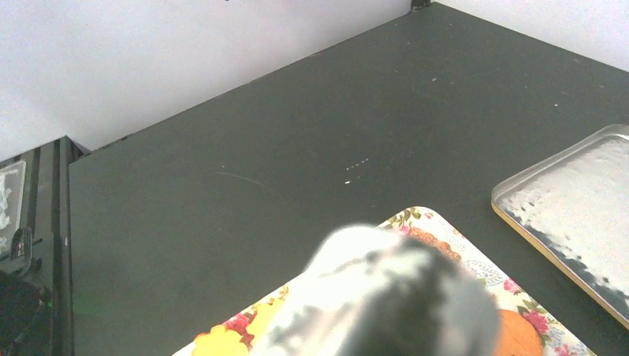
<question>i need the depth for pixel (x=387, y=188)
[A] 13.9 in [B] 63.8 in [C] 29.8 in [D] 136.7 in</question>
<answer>A</answer>
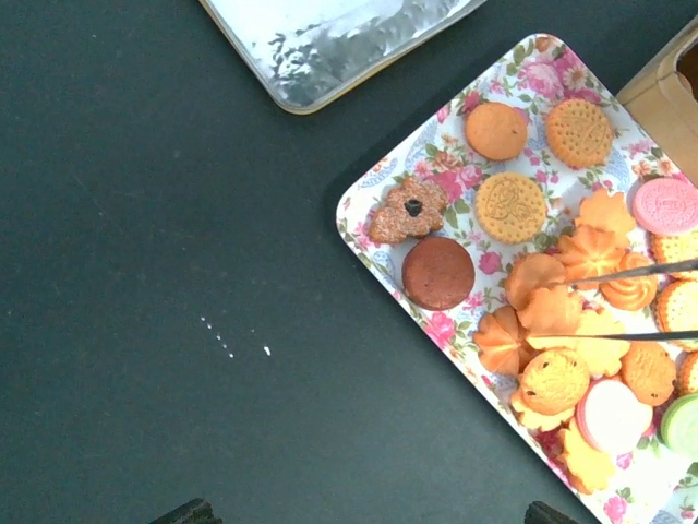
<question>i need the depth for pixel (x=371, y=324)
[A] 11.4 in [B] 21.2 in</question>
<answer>A</answer>
